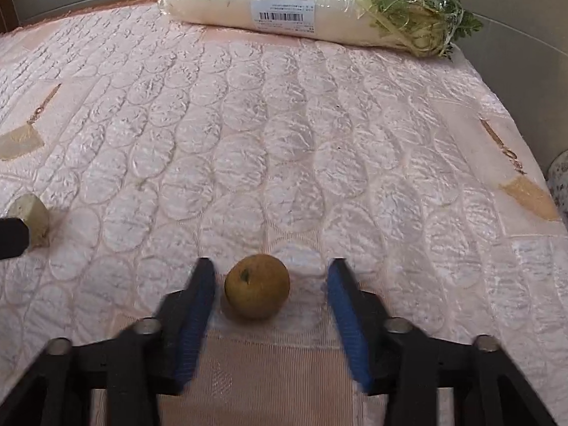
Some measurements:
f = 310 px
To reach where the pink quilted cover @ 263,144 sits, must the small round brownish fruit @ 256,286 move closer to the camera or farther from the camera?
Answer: farther
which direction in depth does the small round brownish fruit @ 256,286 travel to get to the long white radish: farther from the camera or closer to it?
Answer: farther
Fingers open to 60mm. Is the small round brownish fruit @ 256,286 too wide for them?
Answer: no
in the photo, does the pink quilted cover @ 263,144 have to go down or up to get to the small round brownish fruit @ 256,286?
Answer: down
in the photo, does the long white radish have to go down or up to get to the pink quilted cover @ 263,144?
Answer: down
